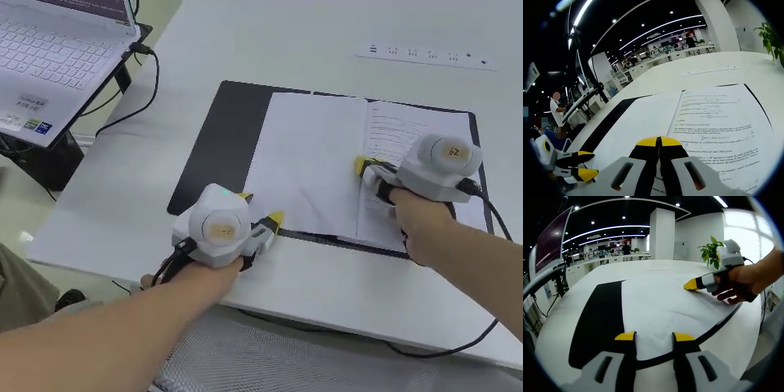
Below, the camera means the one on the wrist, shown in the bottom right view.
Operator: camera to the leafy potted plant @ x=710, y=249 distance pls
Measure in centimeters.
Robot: 66.8 cm
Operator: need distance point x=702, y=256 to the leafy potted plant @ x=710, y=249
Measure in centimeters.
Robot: 13.9 cm
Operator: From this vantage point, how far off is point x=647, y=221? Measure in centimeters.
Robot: 368.1 cm
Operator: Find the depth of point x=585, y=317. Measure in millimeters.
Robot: 140 mm
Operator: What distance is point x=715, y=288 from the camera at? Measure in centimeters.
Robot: 16.6 cm
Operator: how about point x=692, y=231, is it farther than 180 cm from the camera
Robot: yes
